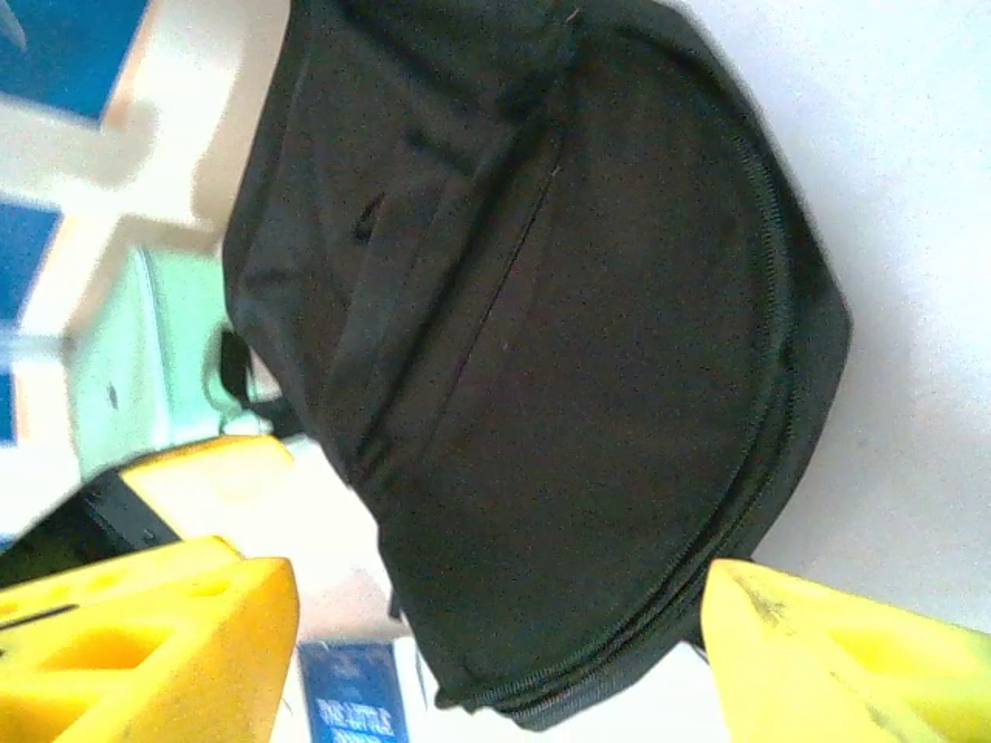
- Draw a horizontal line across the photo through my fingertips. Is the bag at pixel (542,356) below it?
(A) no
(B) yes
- (A)
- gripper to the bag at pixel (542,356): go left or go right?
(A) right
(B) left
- (A)
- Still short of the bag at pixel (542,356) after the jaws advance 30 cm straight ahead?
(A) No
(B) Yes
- (A)
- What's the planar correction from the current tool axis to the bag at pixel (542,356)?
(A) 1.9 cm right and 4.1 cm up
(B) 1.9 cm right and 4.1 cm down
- (B)
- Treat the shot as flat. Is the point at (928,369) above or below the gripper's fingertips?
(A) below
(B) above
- (B)
